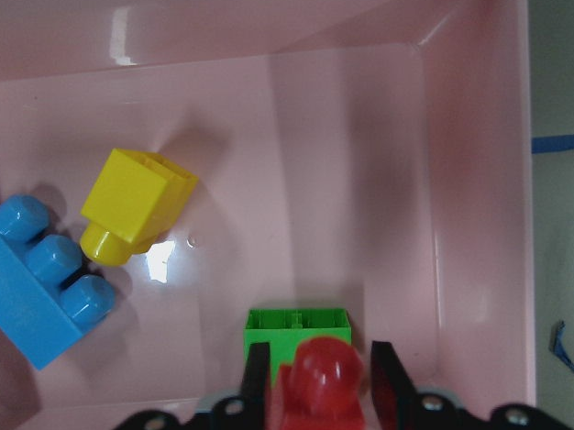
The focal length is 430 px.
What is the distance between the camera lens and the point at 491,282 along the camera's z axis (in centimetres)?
20.8

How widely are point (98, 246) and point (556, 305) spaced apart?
287mm

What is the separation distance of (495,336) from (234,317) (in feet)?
0.51

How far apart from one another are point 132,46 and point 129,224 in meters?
0.10

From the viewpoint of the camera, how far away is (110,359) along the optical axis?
288mm

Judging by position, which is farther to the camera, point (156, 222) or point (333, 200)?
point (333, 200)

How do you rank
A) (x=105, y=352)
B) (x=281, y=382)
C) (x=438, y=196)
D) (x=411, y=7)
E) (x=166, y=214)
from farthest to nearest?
(x=105, y=352)
(x=438, y=196)
(x=166, y=214)
(x=411, y=7)
(x=281, y=382)

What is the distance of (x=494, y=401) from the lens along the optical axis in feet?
0.69

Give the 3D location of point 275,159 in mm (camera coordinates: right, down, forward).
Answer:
(-7, -35, 270)

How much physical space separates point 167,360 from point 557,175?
28.3 cm

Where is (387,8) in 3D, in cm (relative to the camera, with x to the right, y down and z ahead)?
(5.0, -10.4, 21.3)

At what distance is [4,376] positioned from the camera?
0.955ft

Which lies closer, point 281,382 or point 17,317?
point 281,382

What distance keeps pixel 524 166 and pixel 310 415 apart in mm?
131

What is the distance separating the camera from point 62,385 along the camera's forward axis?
0.29 metres

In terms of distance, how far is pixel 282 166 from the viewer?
10.64 inches

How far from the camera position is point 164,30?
213 mm

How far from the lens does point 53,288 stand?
0.26m

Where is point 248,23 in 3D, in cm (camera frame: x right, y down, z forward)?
(-1.9, -9.7, 21.6)

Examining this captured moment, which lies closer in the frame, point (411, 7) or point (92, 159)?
point (411, 7)

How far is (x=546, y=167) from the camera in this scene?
0.892 feet

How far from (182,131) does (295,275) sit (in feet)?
0.38

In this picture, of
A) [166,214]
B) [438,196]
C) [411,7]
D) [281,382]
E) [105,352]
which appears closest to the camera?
[281,382]
